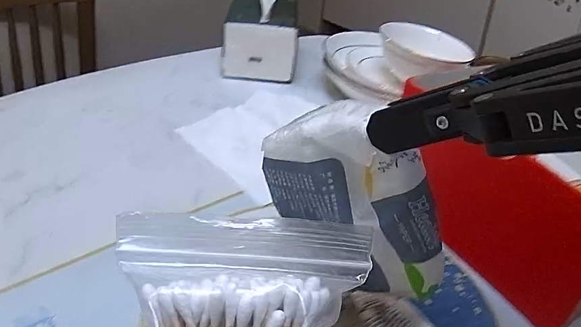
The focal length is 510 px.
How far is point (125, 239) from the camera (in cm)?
15.3
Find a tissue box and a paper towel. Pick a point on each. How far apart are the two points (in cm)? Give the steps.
Tissue box: at (259, 37), depth ≈ 56.6 cm
Paper towel: at (238, 129), depth ≈ 50.0 cm
Offset across the image ≈ 12.7 cm
Depth offset = 56.6 − 50.0 = 6.6 cm
Distance = √(offset across the image² + depth offset²) = √(12.7² + 6.6²) = 14.3 cm
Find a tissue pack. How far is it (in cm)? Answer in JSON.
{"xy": [326, 182], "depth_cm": 23.4}
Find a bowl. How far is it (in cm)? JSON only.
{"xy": [373, 60], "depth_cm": 58.4}
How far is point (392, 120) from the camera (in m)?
0.187
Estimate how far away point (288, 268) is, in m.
0.151
